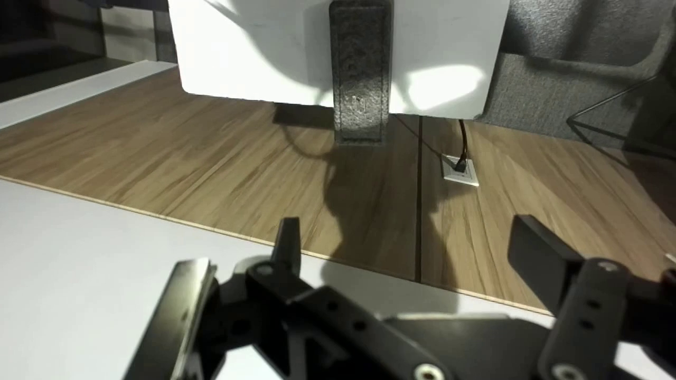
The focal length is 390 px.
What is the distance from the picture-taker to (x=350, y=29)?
302 mm

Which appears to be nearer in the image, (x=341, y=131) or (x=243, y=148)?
(x=341, y=131)

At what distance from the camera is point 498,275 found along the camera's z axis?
0.632 metres

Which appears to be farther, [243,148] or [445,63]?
[243,148]

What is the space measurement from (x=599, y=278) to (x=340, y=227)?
0.574 m

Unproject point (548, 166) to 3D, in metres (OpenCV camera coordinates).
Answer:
(0.577, -0.065, 1.054)

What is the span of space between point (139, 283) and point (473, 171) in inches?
30.00

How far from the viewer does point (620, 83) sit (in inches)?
46.98

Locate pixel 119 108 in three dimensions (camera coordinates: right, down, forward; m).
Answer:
(-0.559, -0.209, 0.995)

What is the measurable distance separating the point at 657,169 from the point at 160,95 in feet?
4.821

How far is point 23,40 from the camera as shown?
4.015ft

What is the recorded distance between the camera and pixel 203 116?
3.343ft

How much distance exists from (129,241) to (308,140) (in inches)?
20.06

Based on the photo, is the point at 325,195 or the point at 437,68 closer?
the point at 437,68

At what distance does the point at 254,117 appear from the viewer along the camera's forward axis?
1067mm

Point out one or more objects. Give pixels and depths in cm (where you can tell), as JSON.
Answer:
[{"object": "black cord", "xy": [463, 132]}, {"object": "white outlet", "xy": [465, 178], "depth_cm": 91.5}]

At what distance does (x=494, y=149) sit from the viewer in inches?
43.51

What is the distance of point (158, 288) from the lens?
51.4 centimetres
